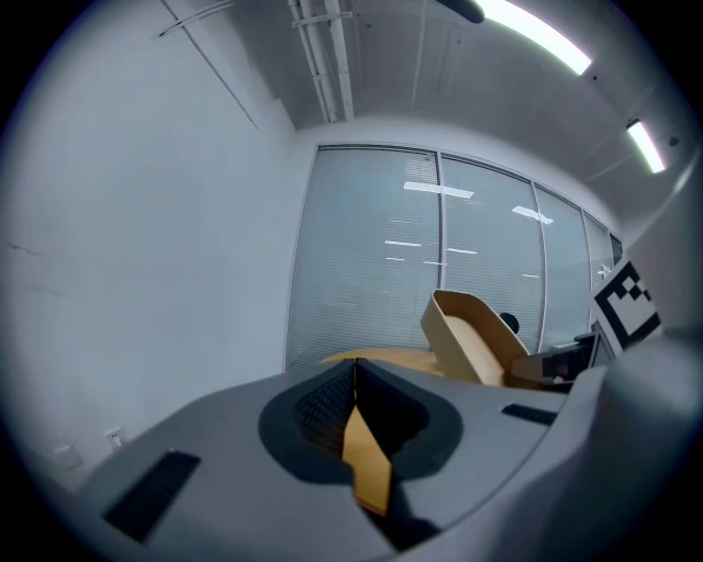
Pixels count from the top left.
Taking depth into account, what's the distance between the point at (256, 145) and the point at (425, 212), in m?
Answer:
1.192 m
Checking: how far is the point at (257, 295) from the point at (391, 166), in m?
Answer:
1.326 m
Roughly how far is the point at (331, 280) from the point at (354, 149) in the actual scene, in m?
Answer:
1.058 m
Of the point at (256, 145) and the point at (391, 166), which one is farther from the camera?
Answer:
The point at (391, 166)
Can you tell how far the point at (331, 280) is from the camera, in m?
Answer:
1.093 m
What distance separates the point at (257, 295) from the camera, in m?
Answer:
0.983 m
